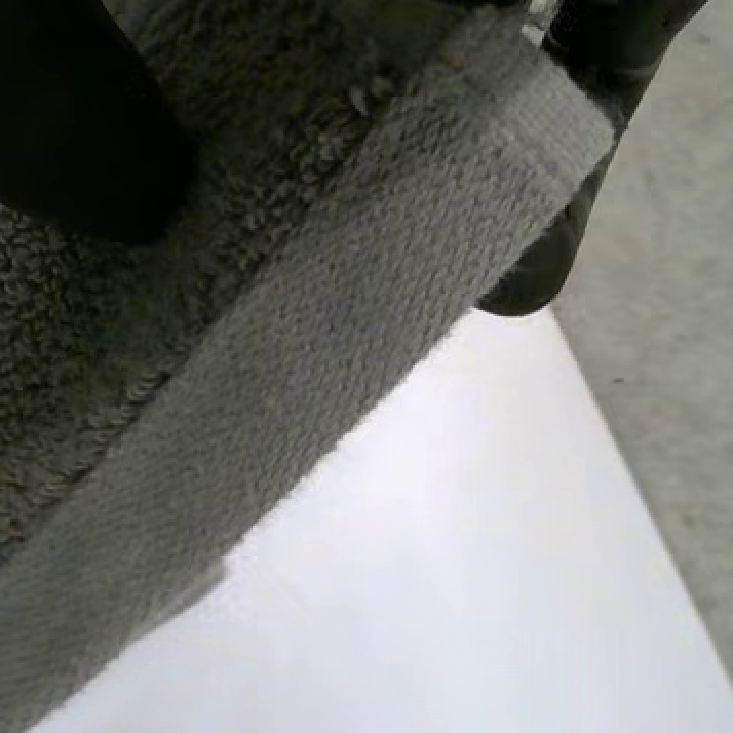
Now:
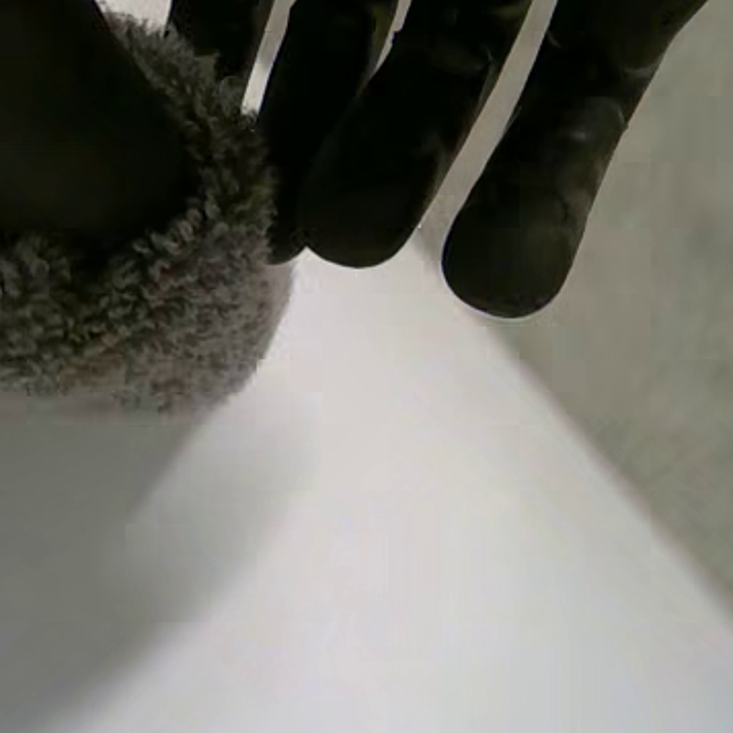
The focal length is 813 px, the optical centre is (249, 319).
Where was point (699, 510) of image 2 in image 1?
[695, 501]
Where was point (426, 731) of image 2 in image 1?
[152, 727]
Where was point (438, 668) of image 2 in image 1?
[217, 642]
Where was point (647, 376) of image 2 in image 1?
[681, 335]
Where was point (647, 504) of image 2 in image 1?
[637, 479]
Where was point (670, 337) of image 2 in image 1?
[723, 295]
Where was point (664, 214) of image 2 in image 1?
out of view
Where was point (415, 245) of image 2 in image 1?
hidden
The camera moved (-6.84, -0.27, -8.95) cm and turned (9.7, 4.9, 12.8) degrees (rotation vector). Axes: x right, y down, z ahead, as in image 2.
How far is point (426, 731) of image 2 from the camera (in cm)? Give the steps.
Match in image 1: (152, 727)
Lens distortion: small
Without the rotation = (152, 727) rotated by (-9.7, -4.9, -12.8) degrees = (188, 943)
Disparity in x = 188 - 426 = -238 px
Pixels from centre = 188 - 249 = -61 px
Depth = (focal length · move right - pixels from centre · move ahead) / disparity = (813 · (-6.84) - (-61) · (-8.95)) / (-238) = (-5560.92 - 545.95) / (-238) = -6106.87 / (-238) = 25.7 cm
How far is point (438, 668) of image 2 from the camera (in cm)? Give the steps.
Match in image 1: (217, 642)
Lens distortion: small
Without the rotation = (217, 642) rotated by (-9.7, -4.9, -12.8) degrees = (237, 822)
Disparity in x = 237 - 438 = -201 px
Pixels from centre = 237 - 249 = -12 px
Depth = (focal length · move right - pixels from centre · move ahead) / disparity = (813 · (-6.84) - (-12) · (-8.95)) / (-201) = (-5560.92 - 107.4) / (-201) = -5668.32 / (-201) = 28.2 cm
